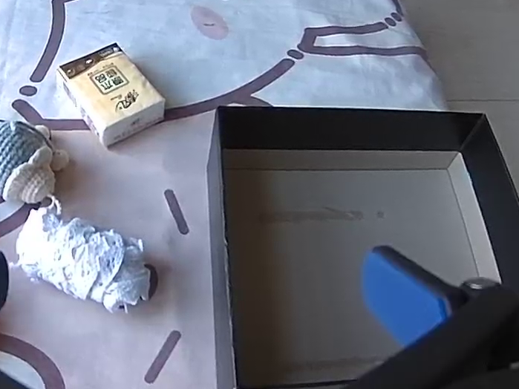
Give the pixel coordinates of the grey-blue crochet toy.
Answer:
(14, 159)
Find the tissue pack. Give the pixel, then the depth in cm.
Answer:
(111, 92), 41.2 cm
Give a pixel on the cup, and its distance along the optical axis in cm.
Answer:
I can't spot any cup.
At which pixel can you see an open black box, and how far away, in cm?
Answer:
(358, 131), 37.4 cm
